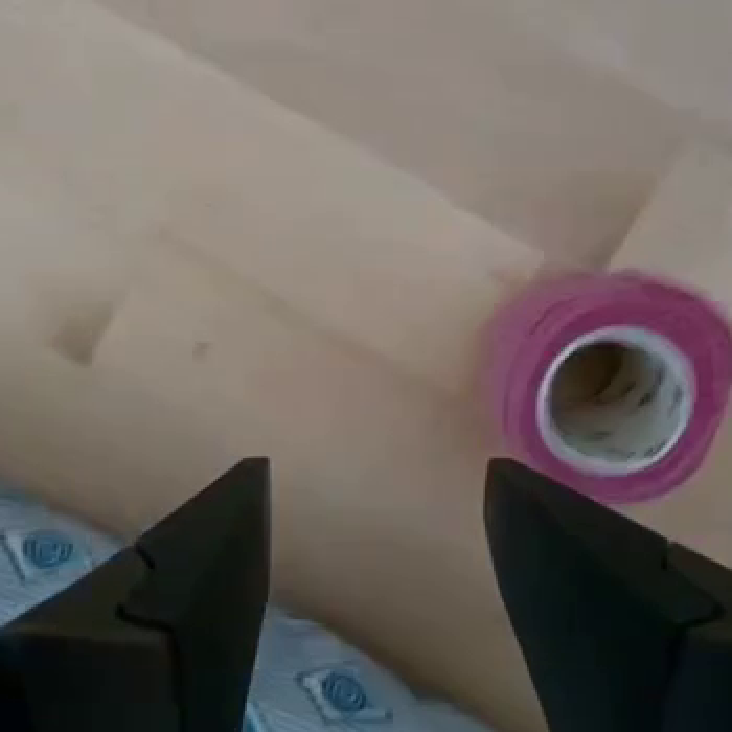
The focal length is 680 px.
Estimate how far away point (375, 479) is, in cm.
18.0
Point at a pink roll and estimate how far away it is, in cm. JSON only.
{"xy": [599, 425], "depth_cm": 16.5}
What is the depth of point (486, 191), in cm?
17.2
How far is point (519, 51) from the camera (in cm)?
16.9
